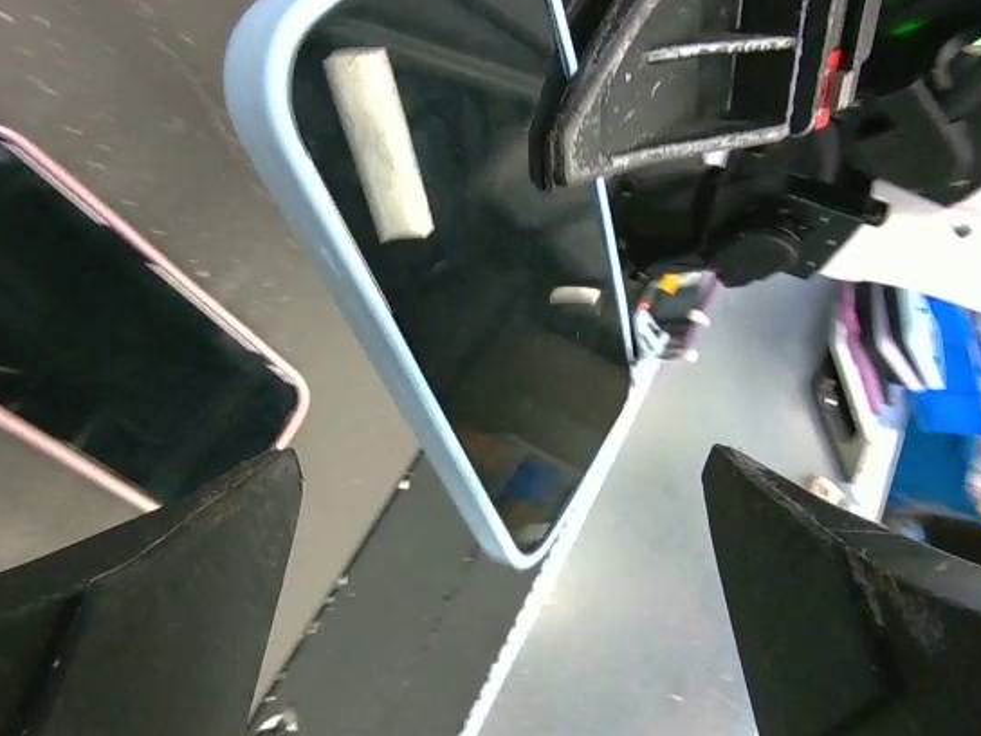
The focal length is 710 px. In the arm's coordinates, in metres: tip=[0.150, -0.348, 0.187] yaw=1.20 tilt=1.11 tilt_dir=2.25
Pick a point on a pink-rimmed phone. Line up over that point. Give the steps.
Pink-rimmed phone: at (55, 322)
Going straight down, the gripper lands at: (475, 464)
Offset right in the image ~ -0.050 m
Offset up in the image ~ 0.040 m
Image right, in the arm's axes = (cos(yaw), sin(yaw)) = (cos(1.20), sin(1.20)) = (0.362, 0.932)
Image up, in the arm's axes = (-sin(yaw), cos(yaw)) = (-0.932, 0.362)
Move = offset right * image right + offset up * image up = -0.050 * (0.362, 0.932) + 0.040 * (-0.932, 0.362) = (-0.055, -0.032) m
Goal = tip + move = (0.150, -0.348) + (-0.055, -0.032) = (0.095, -0.380) m
Length of the move = sqrt((-0.055)**2 + (-0.032)**2) = 0.064 m
Lined up already (within 0.02 m)? 0.064 >= 0.02, so no
